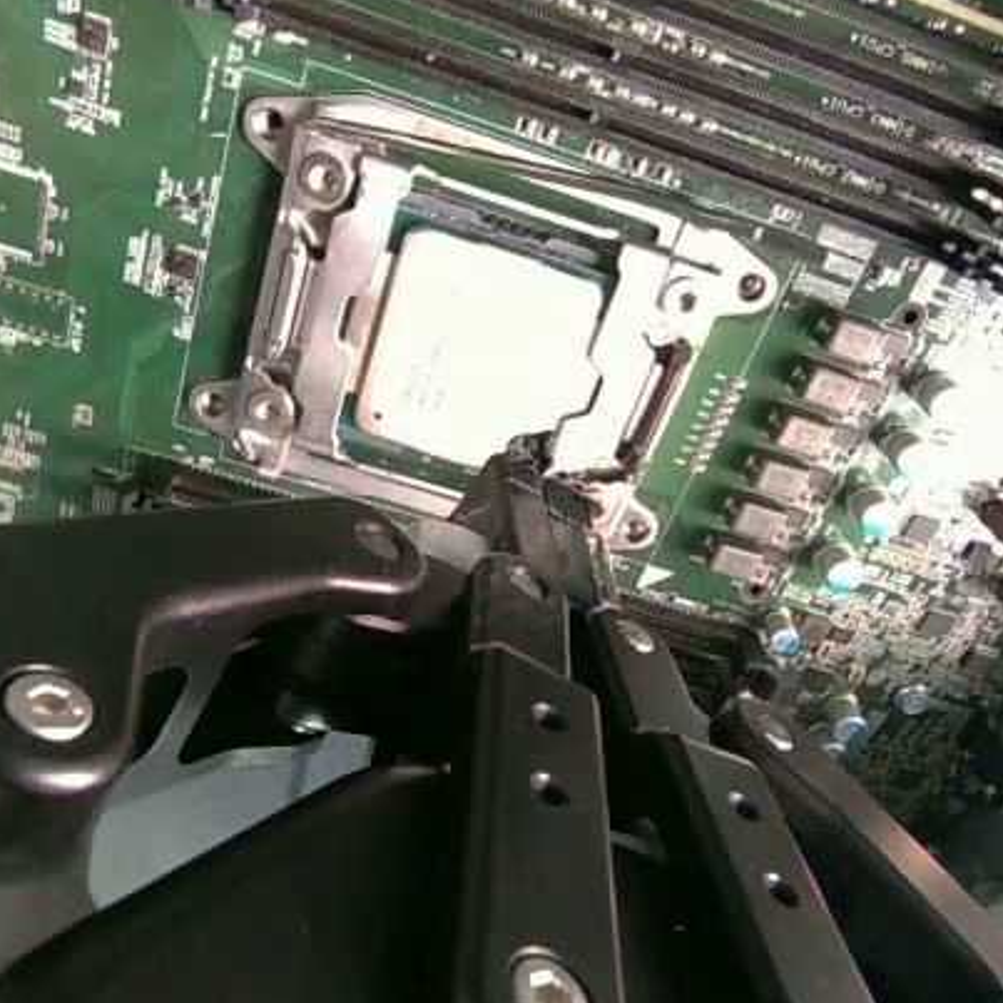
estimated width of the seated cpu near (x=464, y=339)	0.044 m.
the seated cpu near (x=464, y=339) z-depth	0.186 m.
